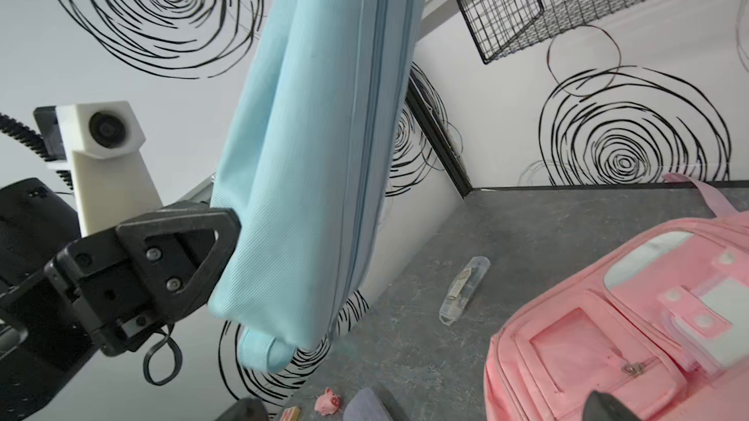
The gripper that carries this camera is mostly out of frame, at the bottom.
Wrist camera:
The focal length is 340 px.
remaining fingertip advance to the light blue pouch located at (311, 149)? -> About 10.6 centimetres
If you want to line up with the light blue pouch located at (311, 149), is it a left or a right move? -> Left
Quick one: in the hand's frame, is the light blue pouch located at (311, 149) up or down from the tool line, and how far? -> Up by 3.7 centimetres
